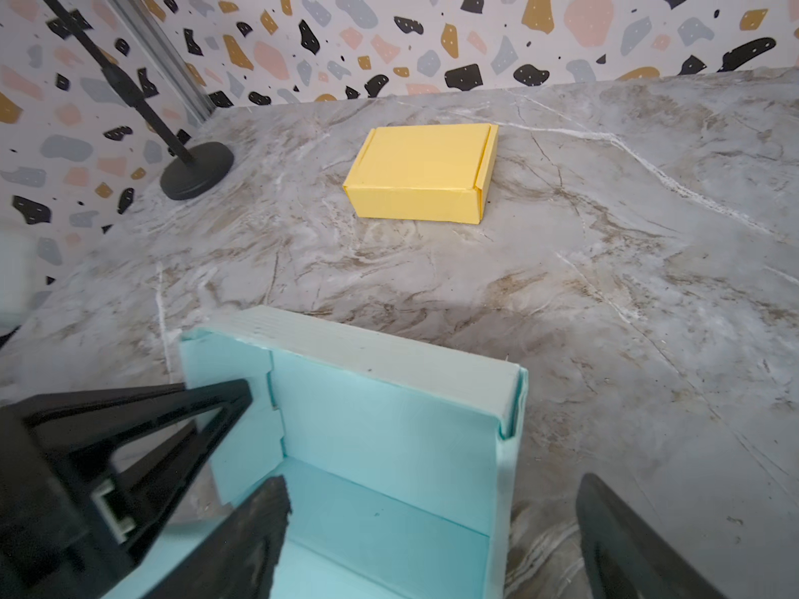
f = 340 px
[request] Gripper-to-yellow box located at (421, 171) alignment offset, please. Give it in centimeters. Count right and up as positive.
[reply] (-0.7, 3.8)
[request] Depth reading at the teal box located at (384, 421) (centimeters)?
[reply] 18.7
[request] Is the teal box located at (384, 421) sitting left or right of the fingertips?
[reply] left
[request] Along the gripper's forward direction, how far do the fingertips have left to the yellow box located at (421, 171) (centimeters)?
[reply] 31.6
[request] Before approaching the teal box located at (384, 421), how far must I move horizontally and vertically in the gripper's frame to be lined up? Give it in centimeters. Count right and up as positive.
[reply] (-2.4, -5.3)
